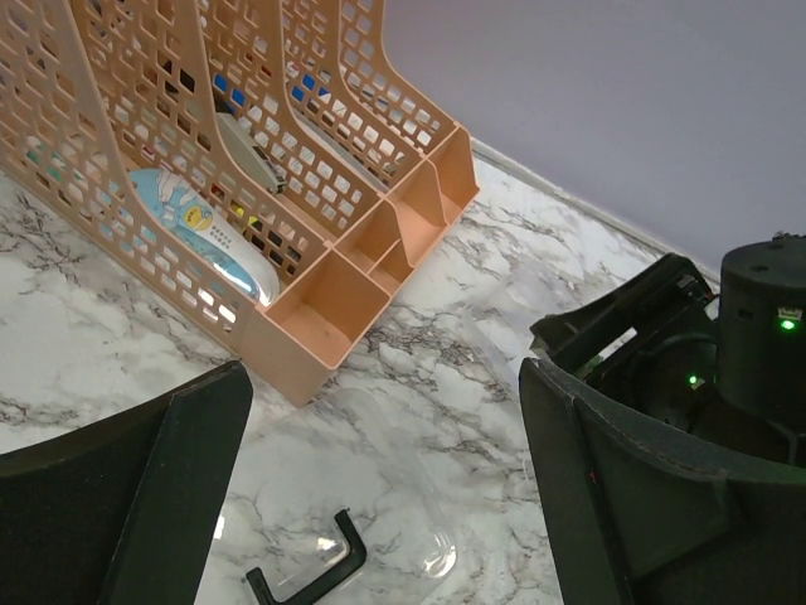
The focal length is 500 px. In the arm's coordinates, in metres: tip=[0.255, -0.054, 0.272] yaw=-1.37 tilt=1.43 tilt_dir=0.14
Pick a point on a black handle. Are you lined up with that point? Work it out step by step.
Black handle: at (339, 574)
Spot straight below the gripper: (247, 509)
Offset right in the picture: about 0.065 m
Offset up in the picture: about -0.042 m
Picture right, in the arm's axes = (cos(yaw), sin(yaw)) = (cos(-1.37), sin(-1.37)) = (0.199, -0.980)
Picture up, in the arm's axes = (-sin(yaw), cos(yaw)) = (0.980, 0.199)
Move = offset right * picture right + offset up * picture up = 0.065 * (0.199, -0.980) + (-0.042) * (0.980, 0.199) = (-0.028, -0.072) m
New position = tip + move = (0.255, -0.054) + (-0.028, -0.072) = (0.227, -0.126) m
Length of the move = sqrt((-0.028)^2 + (-0.072)^2) = 0.077 m
Lined up (within 0.02 m)? 0.077 >= 0.02, so no
